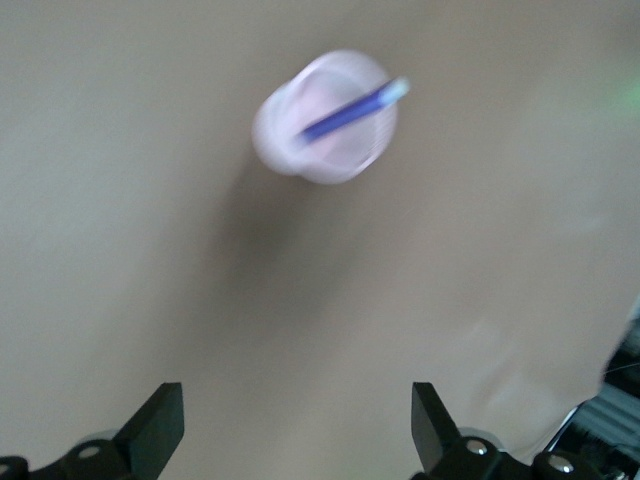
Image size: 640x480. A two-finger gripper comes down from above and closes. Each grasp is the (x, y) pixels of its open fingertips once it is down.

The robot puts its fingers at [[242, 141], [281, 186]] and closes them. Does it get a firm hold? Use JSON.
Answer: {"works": false, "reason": "misses"}

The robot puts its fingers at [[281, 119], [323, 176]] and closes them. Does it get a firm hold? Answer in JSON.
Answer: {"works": false, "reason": "misses"}

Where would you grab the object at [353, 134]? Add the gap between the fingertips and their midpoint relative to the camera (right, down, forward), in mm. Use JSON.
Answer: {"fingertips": [[370, 58], [397, 117]], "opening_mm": 52, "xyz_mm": [49, -125, 311]}

